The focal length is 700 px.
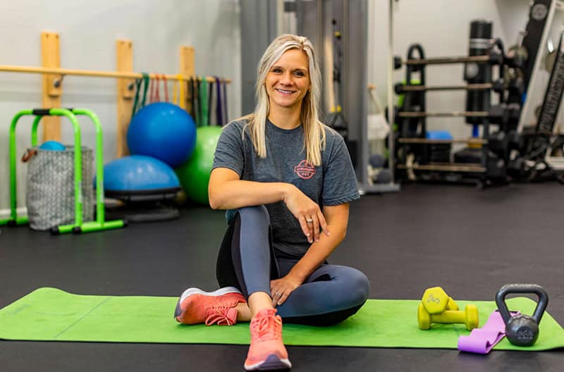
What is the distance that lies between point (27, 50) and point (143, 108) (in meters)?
0.86

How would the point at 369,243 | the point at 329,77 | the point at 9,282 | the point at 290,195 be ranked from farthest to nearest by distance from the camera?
the point at 329,77
the point at 369,243
the point at 9,282
the point at 290,195

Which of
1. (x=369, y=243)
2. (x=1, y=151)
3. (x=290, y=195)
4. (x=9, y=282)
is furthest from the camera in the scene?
(x=1, y=151)

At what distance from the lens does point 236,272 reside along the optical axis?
1938 millimetres

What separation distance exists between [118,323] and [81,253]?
52.7 inches

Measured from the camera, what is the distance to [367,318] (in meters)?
2.17

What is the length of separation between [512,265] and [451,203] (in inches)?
94.2

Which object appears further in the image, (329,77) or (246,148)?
(329,77)

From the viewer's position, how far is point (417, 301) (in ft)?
7.92

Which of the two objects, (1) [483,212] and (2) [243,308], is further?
(1) [483,212]

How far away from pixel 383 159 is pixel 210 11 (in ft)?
7.34

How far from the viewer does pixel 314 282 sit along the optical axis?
2.06 m

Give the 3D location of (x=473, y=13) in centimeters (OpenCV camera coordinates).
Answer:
(254, -229, 924)

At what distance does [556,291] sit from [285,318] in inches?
44.8

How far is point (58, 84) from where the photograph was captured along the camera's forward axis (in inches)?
181

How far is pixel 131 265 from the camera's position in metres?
3.07

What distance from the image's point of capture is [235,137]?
6.82 feet

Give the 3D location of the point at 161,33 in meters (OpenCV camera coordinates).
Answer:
(-0.95, -1.20, 5.48)

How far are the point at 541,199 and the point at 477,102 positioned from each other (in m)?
1.49

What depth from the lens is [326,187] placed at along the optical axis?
6.95ft

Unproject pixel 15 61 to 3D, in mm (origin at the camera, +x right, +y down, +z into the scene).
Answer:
(-1678, -782, 4379)

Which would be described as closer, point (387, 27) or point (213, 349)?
point (213, 349)

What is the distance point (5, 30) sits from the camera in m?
4.30
